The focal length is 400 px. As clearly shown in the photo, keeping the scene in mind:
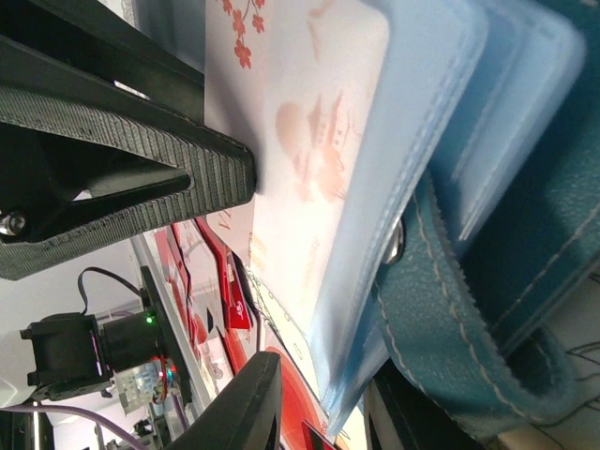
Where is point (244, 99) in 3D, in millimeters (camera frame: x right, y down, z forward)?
(-13, -30, 97)

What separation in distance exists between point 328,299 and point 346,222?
0.059 ft

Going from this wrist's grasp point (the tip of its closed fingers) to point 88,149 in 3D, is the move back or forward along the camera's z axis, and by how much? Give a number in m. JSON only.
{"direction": "forward", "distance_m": 0.029}

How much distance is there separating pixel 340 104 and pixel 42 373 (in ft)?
1.526

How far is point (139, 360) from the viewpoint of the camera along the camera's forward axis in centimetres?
47.8

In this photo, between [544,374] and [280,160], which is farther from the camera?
[280,160]

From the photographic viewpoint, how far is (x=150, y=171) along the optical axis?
0.121 metres

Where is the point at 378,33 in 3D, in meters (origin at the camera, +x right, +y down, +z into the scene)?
(0.010, -0.025, 0.052)

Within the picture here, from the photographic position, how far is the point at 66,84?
87 millimetres

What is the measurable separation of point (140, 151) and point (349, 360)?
6.6cm

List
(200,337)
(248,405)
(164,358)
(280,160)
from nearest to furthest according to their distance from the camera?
(248,405), (280,160), (200,337), (164,358)

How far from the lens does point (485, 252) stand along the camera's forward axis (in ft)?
0.178

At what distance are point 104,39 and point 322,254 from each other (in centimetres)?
8.3

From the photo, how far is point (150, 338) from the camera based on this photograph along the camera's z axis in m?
0.482

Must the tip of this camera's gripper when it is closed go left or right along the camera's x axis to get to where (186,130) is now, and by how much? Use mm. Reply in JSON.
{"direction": "left", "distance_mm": 33}

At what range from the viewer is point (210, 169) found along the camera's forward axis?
0.327 feet

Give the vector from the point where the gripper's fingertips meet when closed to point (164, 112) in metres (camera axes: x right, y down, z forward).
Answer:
(-0.038, -0.061, 0.000)

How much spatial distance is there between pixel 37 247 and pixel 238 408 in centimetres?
7.9

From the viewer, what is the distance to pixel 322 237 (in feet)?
0.256

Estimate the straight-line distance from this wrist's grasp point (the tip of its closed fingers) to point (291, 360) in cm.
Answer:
6.1

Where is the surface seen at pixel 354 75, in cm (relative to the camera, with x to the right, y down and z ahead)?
(0.8, -2.2, 5.8)

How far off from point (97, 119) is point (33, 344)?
1.396 feet

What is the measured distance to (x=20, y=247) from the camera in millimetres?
110

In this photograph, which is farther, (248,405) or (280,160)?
(280,160)

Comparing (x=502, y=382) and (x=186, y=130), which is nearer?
(x=502, y=382)

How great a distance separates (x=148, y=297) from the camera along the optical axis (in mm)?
535

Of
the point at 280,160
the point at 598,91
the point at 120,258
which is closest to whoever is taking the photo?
the point at 598,91
